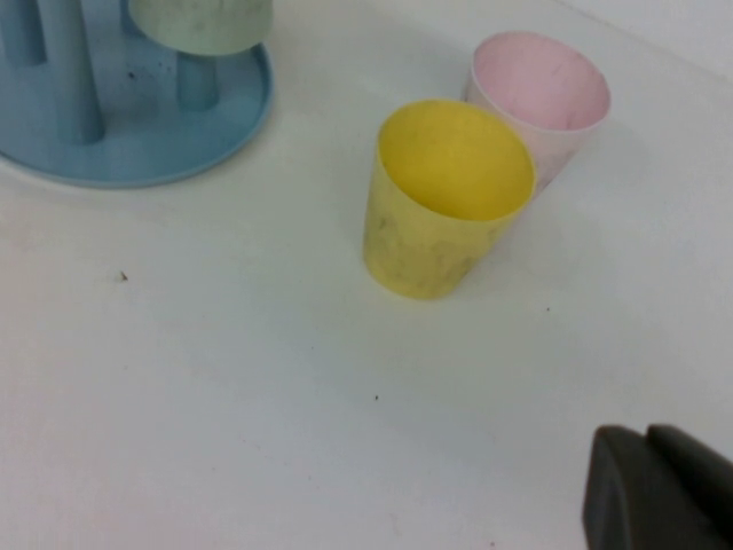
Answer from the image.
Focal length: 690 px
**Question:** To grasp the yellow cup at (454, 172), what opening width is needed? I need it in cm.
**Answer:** Approx. 6.8 cm.

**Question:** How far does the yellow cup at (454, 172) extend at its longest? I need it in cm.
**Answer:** Approx. 9.8 cm.

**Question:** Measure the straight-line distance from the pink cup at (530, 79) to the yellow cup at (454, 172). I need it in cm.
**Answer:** Approx. 8.0 cm.

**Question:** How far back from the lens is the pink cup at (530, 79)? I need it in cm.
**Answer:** Approx. 39.3 cm.

